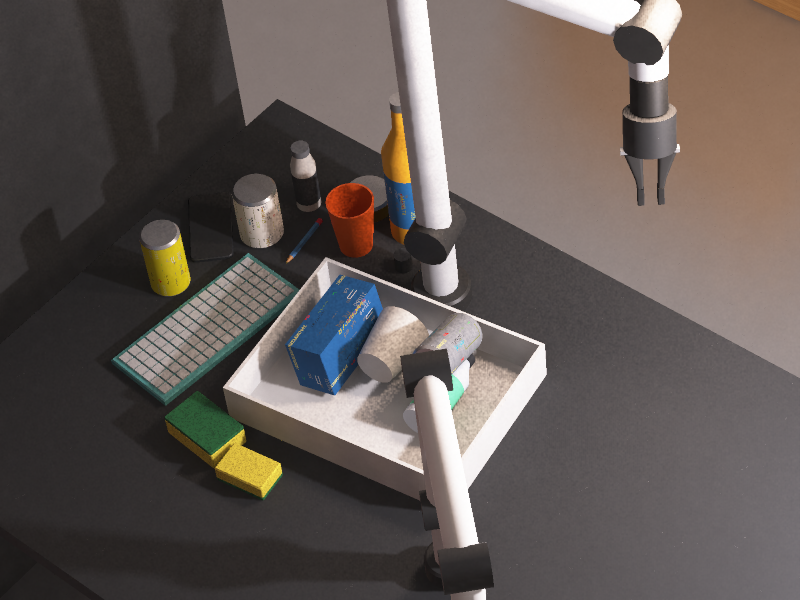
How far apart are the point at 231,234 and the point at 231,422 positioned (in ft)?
1.388

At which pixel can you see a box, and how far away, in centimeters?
(334, 334), 360.4 centimeters

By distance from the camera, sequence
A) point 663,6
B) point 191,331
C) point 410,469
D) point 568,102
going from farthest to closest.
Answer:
point 568,102
point 191,331
point 410,469
point 663,6

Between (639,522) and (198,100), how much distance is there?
1.184m

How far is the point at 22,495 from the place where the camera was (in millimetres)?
3584

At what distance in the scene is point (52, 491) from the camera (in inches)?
141.11

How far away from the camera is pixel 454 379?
3590mm

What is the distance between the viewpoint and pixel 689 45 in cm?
513.5

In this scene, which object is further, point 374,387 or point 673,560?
point 374,387

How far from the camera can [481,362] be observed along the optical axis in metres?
3.675

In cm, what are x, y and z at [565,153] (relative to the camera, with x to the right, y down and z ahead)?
(35.1, -31.1, 495.2)

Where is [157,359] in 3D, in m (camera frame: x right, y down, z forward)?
(-0.386, 0.095, 3.717)

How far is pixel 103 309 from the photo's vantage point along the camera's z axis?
150.33 inches

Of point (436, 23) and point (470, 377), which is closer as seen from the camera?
point (470, 377)

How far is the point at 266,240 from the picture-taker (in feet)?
12.663

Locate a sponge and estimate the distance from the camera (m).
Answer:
[248,471], 3.539 m

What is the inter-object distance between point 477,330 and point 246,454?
1.319 feet

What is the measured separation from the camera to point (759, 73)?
199.20 inches

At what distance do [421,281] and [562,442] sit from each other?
0.378 meters
